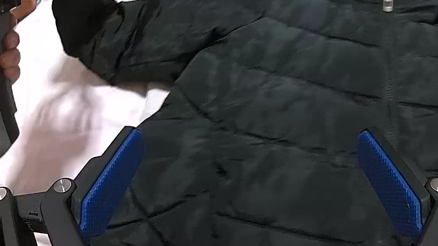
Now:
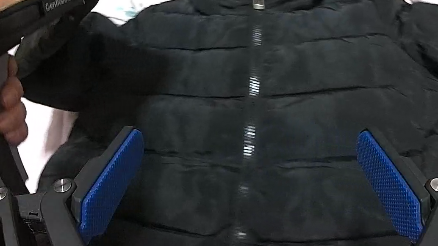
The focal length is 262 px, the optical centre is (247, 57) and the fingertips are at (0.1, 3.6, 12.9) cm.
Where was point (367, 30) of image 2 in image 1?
out of view
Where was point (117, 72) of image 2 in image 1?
[233, 39]
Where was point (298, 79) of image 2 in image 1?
[425, 91]
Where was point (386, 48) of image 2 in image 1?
out of view
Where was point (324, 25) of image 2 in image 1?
out of view
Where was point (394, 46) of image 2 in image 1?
out of view
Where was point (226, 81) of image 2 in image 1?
[362, 77]
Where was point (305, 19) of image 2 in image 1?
[429, 33]
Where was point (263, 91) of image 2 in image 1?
[396, 97]
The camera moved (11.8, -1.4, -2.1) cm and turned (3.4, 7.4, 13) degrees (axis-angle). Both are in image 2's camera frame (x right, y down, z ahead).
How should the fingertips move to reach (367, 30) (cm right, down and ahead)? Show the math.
In image 1: out of view, so can't triangulate
Estimated depth ≈ 31.2 cm
Right of the camera ≈ 15.6 cm
Down from the camera ≈ -3.6 cm
From the fingertips = (right, down, depth) − fingertips = (15.6, -3.6, 31.2) − (0.1, 3.6, 12.9) = (15.5, -7.2, 18.3) cm
Is that point where the fingertips would close? no
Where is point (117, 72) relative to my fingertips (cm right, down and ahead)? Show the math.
In image 1: (233, 39)
Lens distortion: too large to triangulate
Estimated depth ≈ 31.3 cm
Right of the camera ≈ -17.1 cm
Down from the camera ≈ 2.0 cm
From the fingertips = (right, down, depth) − fingertips = (-17.1, 2.0, 31.3) − (0.1, 3.6, 12.9) = (-17.2, -1.6, 18.4) cm
Is that point where the fingertips would close? no
